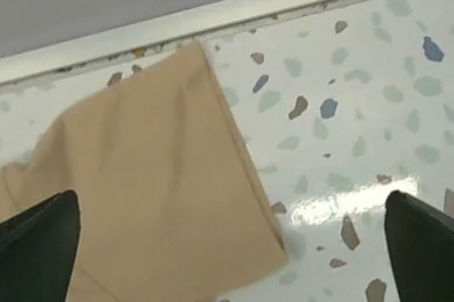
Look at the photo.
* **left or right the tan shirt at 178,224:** left
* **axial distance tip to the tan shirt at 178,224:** 12 centimeters
